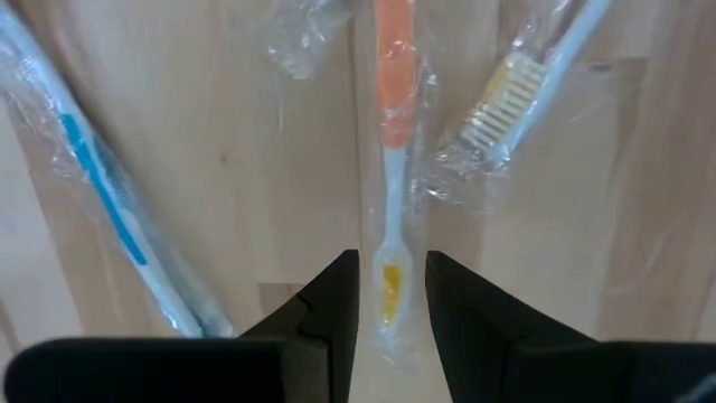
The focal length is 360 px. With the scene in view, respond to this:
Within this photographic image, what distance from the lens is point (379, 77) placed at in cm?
11.6

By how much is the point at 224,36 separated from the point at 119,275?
0.111 m

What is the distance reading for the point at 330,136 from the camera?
4.89 inches

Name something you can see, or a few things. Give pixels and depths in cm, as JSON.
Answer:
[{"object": "orange-handled toothbrush", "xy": [388, 168], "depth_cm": 12.5}]

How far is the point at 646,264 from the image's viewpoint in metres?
0.125

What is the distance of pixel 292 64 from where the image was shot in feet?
0.387

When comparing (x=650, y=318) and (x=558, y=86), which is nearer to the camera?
(x=558, y=86)

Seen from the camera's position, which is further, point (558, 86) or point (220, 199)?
point (220, 199)

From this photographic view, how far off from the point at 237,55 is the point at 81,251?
0.362 feet

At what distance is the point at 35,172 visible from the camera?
14.3cm

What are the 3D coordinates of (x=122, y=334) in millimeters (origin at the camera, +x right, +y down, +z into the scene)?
(-109, 61, 166)

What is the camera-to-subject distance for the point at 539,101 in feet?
0.369

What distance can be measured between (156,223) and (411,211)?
10.1cm

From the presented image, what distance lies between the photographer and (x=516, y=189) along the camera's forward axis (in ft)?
0.402

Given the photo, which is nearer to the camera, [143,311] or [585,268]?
[585,268]

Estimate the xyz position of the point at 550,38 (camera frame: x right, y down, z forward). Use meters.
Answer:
(0.057, -0.049, 0.107)

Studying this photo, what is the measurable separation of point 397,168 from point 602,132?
65 mm

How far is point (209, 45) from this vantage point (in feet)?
0.391
